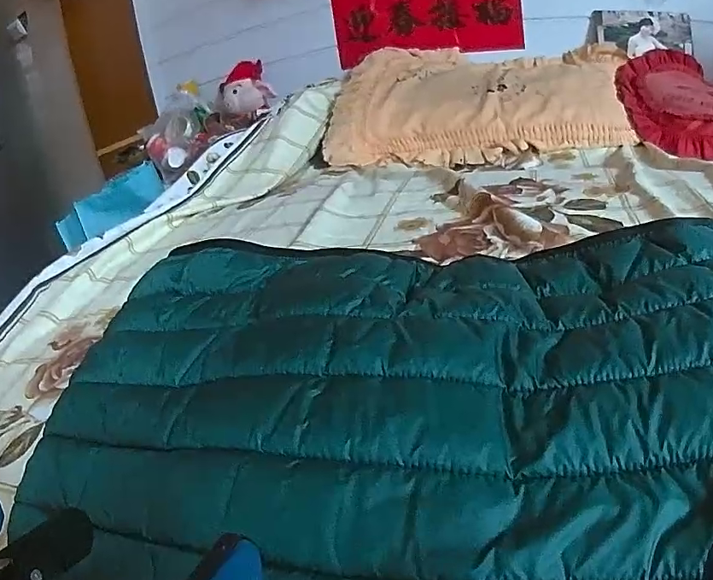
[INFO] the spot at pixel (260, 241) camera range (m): 0.713
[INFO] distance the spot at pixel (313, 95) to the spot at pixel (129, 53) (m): 0.797
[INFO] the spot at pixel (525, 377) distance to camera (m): 0.209
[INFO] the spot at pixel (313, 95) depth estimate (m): 1.234
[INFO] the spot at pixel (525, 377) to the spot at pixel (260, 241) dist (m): 0.554
